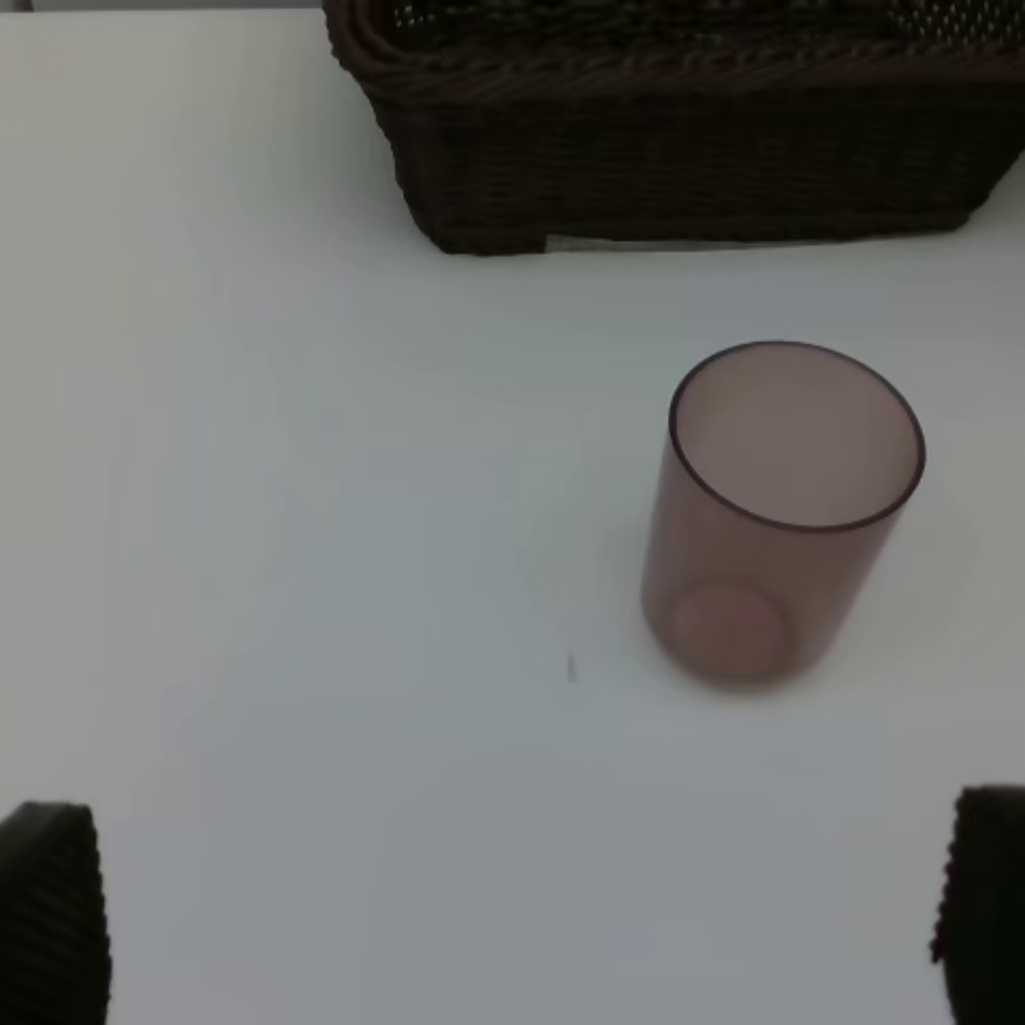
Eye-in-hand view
1. Is the mauve cup small enough across to fit between gripper fingers set to 3 cm?
Options: Yes | No
No
2. Horizontal direction for moving the mauve cup to the dark brown basket at x=541, y=118? (left/right)
Options: right | left
left
3. The dark brown basket at x=541, y=118 remains still. In the picture, must the mauve cup travel down or up to get to it?
Options: up | down
up
